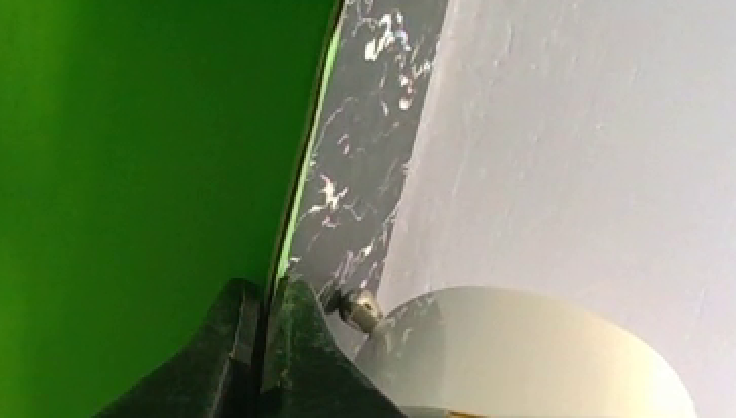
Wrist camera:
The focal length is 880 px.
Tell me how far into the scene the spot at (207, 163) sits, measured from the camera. 5.6 inches
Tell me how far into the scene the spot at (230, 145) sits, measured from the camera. 5.5 inches
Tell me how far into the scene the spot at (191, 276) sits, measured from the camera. 5.7 inches
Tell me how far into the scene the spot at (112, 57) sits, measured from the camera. 5.6 inches
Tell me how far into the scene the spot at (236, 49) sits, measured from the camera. 5.4 inches
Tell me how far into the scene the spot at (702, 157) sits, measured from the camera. 25.5 inches
